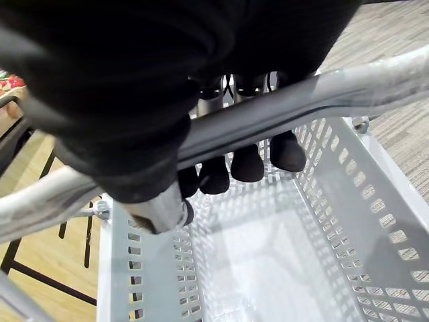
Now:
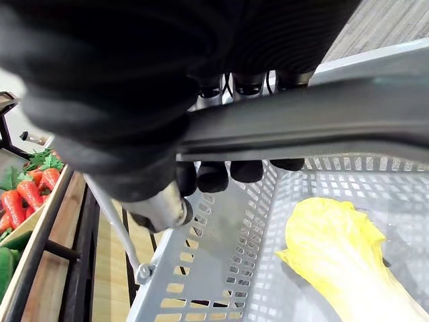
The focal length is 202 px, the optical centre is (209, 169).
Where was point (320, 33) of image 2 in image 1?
on the gripper
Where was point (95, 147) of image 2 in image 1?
on the gripper
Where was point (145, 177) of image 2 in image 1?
on the gripper
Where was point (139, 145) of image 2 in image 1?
on the gripper
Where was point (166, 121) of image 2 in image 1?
on the gripper
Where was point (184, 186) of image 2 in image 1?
on the gripper
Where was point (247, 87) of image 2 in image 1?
on the gripper
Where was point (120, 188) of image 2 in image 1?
on the gripper
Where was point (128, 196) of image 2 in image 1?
on the gripper
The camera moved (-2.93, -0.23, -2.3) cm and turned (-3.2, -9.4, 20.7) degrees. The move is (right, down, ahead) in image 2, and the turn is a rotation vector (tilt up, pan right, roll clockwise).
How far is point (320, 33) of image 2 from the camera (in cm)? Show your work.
Same point in image 1: it moves with the camera, so can't triangulate
Estimated depth ≈ 6.5 cm
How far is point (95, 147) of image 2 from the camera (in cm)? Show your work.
Same point in image 1: it moves with the camera, so can't triangulate
Estimated depth ≈ 5.3 cm
